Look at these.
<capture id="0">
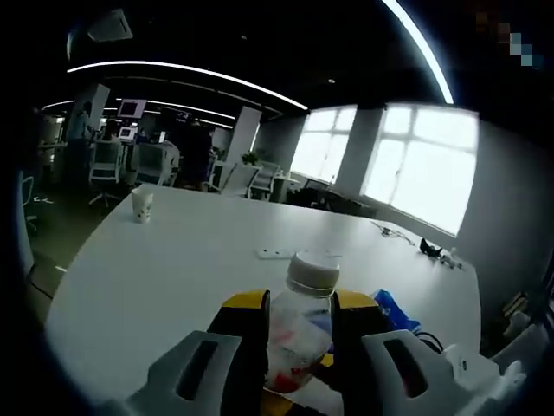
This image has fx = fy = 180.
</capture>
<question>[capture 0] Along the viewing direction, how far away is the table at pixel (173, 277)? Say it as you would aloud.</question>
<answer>Two hundred sixty millimetres</answer>
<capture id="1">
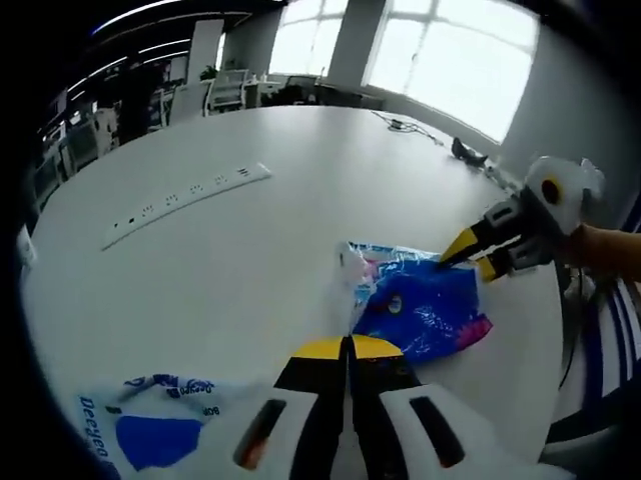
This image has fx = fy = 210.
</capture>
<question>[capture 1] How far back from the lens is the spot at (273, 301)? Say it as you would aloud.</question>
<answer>One hundred seventy-one millimetres</answer>
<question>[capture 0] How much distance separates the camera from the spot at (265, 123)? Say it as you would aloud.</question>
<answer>Five thousand five hundred thirty-nine millimetres</answer>
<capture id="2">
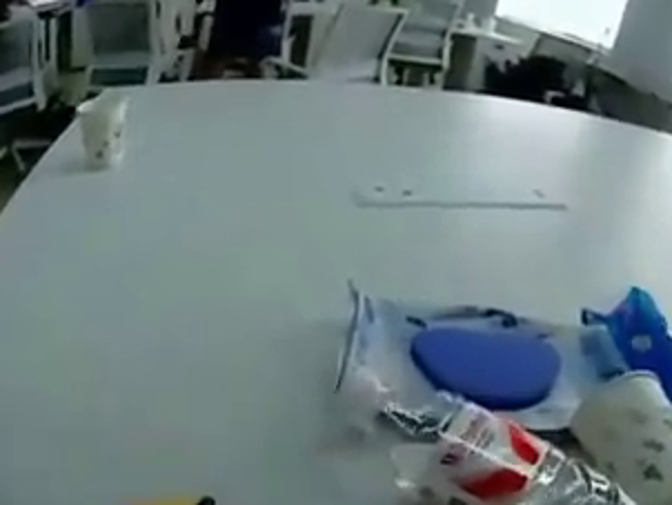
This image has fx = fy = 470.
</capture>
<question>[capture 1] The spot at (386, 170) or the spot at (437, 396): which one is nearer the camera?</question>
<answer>The spot at (437, 396)</answer>
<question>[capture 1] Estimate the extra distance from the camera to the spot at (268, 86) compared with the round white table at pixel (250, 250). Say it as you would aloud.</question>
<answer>One thousand nine hundred seventy-three millimetres</answer>
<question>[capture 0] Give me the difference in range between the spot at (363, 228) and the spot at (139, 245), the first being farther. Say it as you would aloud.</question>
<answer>Eight hundred fifty-four millimetres</answer>
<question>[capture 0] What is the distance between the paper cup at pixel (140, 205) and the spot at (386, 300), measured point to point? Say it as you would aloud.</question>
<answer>Six hundred forty-four millimetres</answer>
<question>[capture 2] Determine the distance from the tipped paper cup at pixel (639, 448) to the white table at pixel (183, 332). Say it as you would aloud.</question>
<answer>Three hundred eleven millimetres</answer>
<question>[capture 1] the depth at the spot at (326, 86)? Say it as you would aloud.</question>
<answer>Two thousand two millimetres</answer>
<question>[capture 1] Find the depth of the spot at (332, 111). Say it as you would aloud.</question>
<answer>Eight hundred twelve millimetres</answer>
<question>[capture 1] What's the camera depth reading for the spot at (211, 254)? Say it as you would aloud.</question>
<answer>One hundred eighty-seven millimetres</answer>
